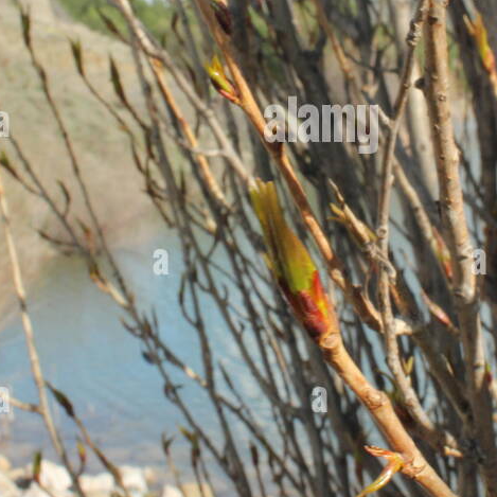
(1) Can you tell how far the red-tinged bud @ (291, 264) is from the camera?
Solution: approx. 193 millimeters
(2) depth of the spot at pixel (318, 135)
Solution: approx. 274 millimeters
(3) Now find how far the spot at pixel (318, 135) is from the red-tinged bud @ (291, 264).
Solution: approx. 84 millimeters
